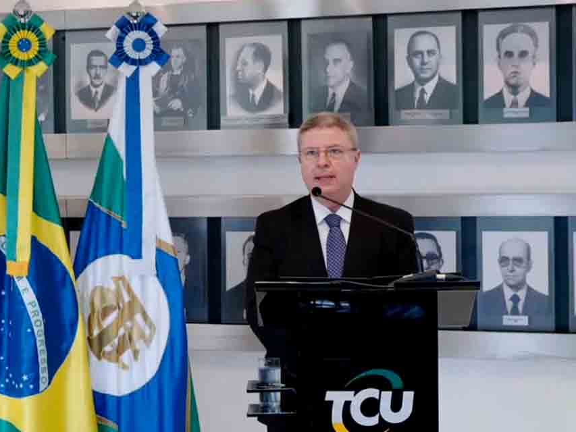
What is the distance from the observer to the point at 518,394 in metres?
5.75

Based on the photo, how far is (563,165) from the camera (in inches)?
223

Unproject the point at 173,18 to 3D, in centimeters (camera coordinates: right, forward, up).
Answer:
(-41, 603, 71)

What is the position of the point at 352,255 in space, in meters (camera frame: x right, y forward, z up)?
(0.19, 4.84, -0.11)

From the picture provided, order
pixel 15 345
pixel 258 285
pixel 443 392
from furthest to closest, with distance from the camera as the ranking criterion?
pixel 443 392 > pixel 15 345 > pixel 258 285

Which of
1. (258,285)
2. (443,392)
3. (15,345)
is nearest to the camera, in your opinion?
(258,285)

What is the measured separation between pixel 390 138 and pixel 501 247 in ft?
1.74

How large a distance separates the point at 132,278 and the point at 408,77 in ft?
4.02

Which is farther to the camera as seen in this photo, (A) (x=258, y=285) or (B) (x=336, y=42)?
(B) (x=336, y=42)

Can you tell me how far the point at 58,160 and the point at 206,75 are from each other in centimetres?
70

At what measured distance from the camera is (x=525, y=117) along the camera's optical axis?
18.4 ft

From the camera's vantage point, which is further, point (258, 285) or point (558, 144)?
point (558, 144)

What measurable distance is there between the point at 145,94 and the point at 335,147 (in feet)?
2.48

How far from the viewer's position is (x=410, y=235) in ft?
13.3

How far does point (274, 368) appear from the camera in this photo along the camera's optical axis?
390 cm

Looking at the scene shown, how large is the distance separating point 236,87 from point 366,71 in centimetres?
50

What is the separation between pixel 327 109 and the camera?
5.87 meters

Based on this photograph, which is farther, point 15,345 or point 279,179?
point 279,179

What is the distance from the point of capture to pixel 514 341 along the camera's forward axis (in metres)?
5.58

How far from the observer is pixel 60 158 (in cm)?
619

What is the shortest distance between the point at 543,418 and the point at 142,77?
1.80 metres

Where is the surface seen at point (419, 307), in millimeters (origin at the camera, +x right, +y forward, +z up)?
(282, 3584, -196)

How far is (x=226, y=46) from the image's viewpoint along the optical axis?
5995mm
